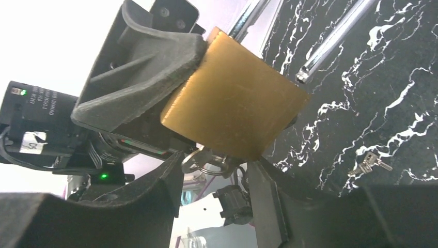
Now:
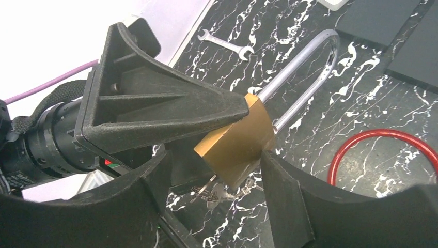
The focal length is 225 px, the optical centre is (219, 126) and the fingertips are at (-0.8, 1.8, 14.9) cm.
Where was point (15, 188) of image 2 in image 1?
[111, 162]
